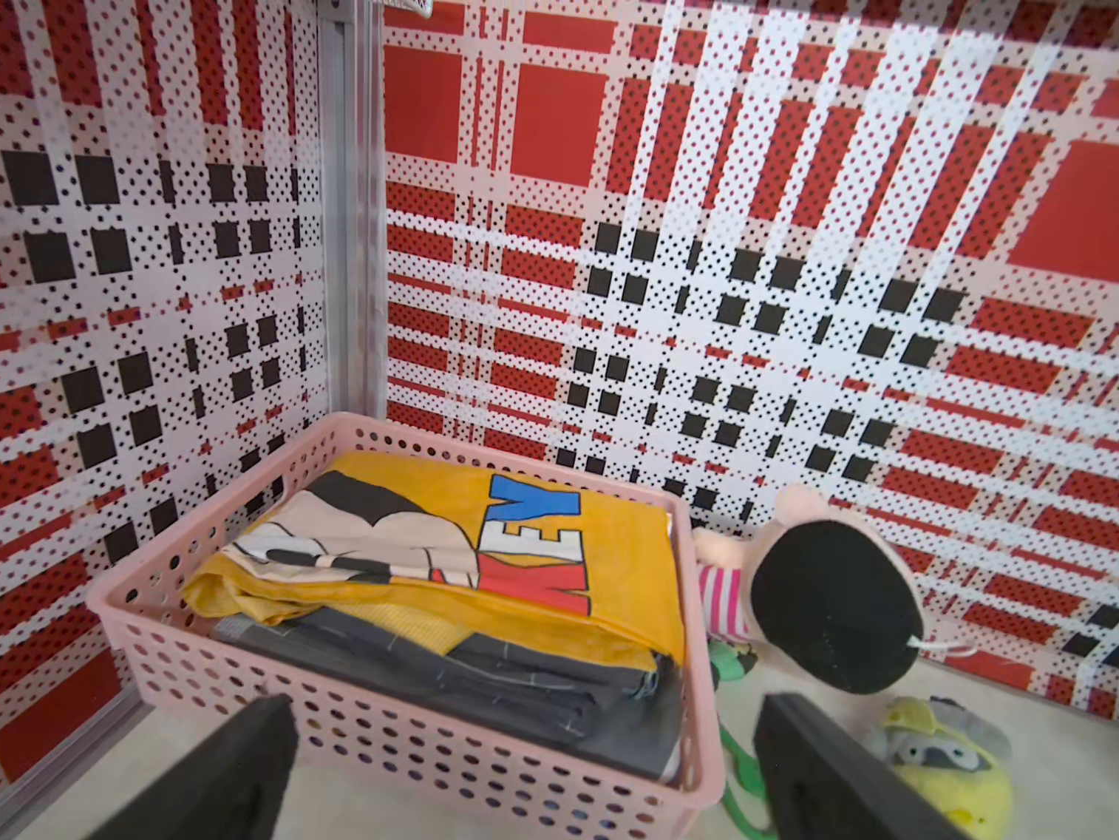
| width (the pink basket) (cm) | 34 |
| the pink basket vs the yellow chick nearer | pink basket |
